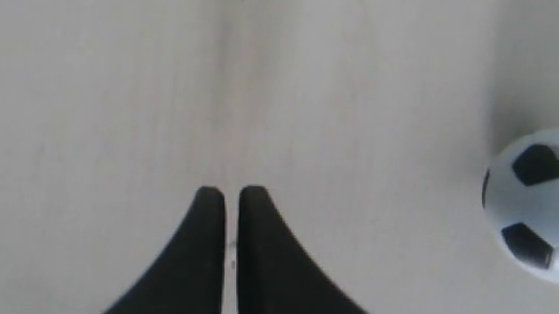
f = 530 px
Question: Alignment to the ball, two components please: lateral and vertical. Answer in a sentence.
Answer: Aligning the claw with the ball in the gripper frame takes 63 mm right and 13 mm up.

